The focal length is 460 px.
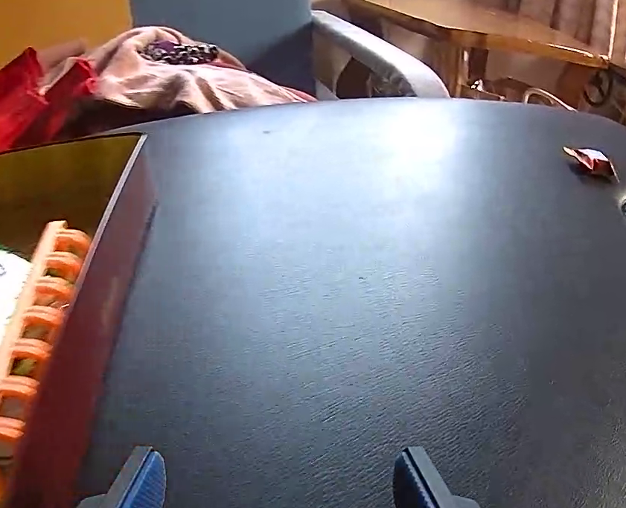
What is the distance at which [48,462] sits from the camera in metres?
0.132

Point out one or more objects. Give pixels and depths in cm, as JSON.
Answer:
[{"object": "black table", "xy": [362, 274], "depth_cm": 26.6}]

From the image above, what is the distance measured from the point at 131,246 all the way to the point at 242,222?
0.078 meters

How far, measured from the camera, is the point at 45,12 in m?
0.731

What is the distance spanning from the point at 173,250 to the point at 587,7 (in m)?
1.570

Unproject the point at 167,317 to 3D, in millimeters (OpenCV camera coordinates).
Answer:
(-78, 33, 236)

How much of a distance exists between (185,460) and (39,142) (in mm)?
561

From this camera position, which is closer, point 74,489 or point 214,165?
point 74,489

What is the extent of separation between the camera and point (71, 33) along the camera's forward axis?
2.530ft

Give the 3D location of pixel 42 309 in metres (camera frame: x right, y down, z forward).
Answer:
(-0.111, 0.019, 0.164)

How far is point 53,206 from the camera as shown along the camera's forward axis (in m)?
0.315

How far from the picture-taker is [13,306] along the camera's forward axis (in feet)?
0.550

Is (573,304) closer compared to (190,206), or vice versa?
(573,304)

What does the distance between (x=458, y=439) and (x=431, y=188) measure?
0.213m

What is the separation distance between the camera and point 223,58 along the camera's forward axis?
0.878 m

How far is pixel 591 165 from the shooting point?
1.291 ft

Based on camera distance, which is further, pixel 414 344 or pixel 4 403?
pixel 414 344

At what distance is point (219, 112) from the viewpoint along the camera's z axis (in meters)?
0.458
